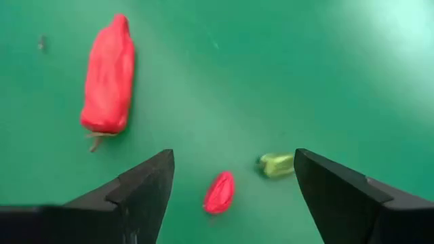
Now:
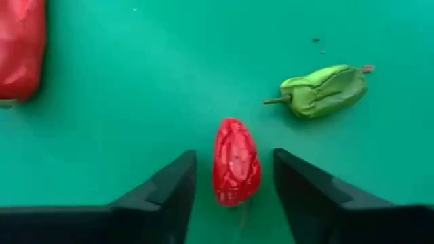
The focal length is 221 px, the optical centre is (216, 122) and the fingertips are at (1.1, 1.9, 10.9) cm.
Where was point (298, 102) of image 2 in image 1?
[267, 169]
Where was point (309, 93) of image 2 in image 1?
[274, 166]
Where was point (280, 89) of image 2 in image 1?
[259, 160]
